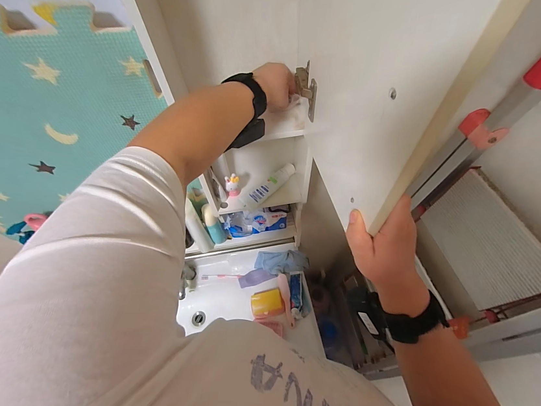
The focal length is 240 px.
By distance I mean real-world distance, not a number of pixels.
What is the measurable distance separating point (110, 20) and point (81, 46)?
2.24 inches

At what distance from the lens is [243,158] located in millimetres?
605

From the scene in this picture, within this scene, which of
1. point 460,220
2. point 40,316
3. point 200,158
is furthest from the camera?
point 460,220

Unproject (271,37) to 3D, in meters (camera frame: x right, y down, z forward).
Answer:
(0.002, -0.286, 0.406)

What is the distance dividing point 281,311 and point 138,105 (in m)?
0.81

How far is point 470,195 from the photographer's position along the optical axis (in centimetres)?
47.0

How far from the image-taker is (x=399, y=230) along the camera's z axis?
24.1 centimetres

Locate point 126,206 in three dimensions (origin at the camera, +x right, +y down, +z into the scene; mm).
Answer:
(-100, 3, 163)

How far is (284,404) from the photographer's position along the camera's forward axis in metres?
0.19

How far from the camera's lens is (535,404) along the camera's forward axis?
449mm

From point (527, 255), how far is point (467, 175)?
167 millimetres

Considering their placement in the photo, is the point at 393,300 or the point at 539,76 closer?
the point at 393,300

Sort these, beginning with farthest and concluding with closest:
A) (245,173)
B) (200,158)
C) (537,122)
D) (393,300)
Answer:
(245,173)
(537,122)
(393,300)
(200,158)

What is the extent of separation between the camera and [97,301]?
0.12 metres

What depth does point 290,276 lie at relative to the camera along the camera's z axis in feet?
3.21

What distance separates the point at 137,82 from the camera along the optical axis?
38.1 cm

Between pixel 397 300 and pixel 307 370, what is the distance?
0.13m

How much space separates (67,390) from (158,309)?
5.4 cm

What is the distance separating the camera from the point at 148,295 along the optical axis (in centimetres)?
14.4

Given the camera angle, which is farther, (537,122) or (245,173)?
(245,173)

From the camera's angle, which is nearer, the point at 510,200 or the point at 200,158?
the point at 200,158

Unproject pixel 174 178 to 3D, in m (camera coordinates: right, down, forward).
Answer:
(-0.083, -0.021, 0.203)

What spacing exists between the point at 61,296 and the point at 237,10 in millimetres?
437
